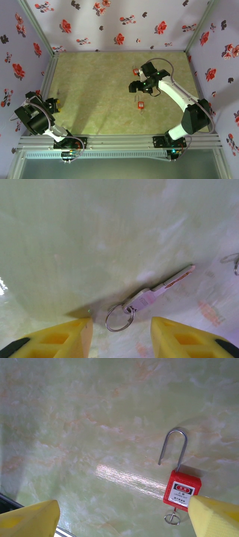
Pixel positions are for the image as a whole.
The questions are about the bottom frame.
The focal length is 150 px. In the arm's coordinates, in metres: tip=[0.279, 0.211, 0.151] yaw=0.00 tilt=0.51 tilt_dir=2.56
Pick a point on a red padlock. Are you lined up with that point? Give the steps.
Red padlock: at (182, 490)
Spot straight below the gripper: (162, 458)
Offset right in the image ≈ 0.030 m
Offset up in the image ≈ -0.037 m
Image right, in the arm's axes = (cos(yaw), sin(yaw)) = (cos(0.00), sin(0.00)) = (1.000, 0.000)
Image up, in the arm's axes = (-sin(yaw), cos(yaw)) = (0.000, 1.000)
Move = offset right × image right + offset up × image up = 0.030 × (1.000, 0.000) + (-0.037) × (0.000, 1.000) = (0.030, -0.037) m
New position = tip + move = (0.279, 0.211) + (0.030, -0.037) = (0.309, 0.174) m
Length of the move = √(0.030² + (-0.037)²) = 0.048 m
Lined up (within 0.02 m)? 0.048 ≥ 0.02, so no
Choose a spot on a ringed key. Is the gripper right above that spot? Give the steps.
Ringed key: at (172, 519)
Spot straight below the gripper: (162, 458)
Offset right in the image ≈ 0.018 m
Offset up in the image ≈ -0.097 m
Image right, in the arm's axes = (cos(yaw), sin(yaw)) = (cos(0.00), sin(0.00)) = (1.000, 0.000)
Image up, in the arm's axes = (-sin(yaw), cos(yaw)) = (0.000, 1.000)
Move = offset right × image right + offset up × image up = 0.018 × (1.000, 0.000) + (-0.097) × (0.000, 1.000) = (0.018, -0.097) m
New position = tip + move = (0.279, 0.211) + (0.018, -0.097) = (0.297, 0.114) m
Length of the move = √(0.018² + (-0.097)²) = 0.099 m
Lined up (within 0.02 m)? 0.099 ≥ 0.02, so no
